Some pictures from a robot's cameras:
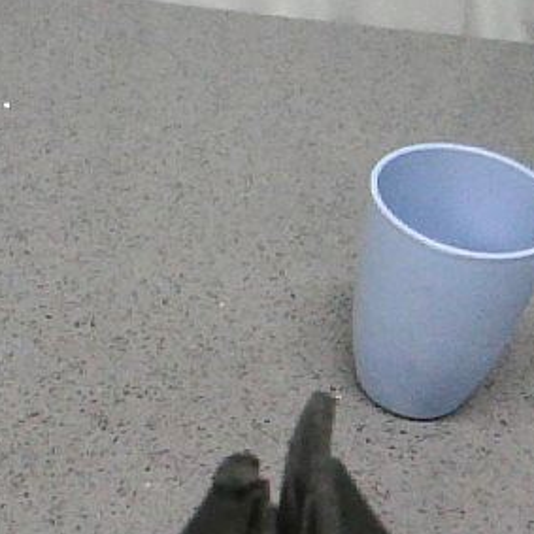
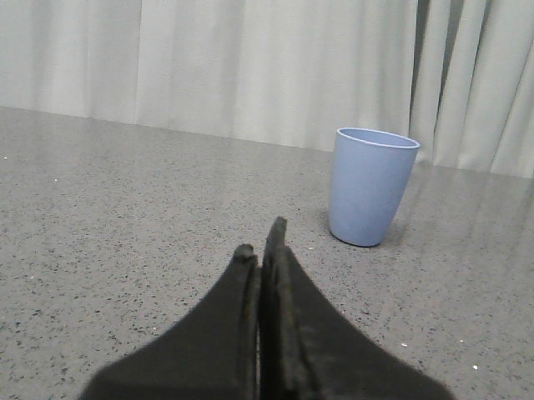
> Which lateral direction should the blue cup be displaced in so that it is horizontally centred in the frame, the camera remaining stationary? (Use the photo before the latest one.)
left
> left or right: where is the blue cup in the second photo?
right
